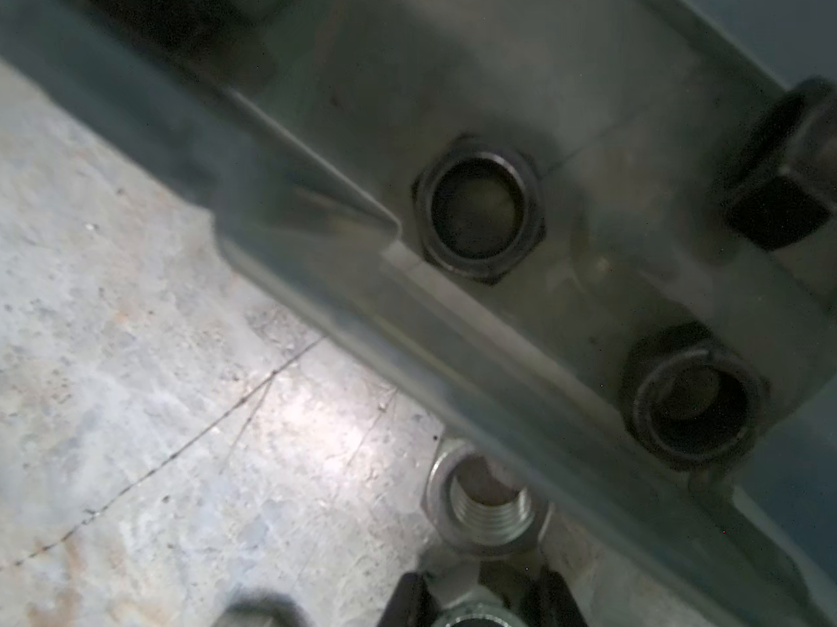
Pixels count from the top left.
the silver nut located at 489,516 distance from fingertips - 2.0 centimetres
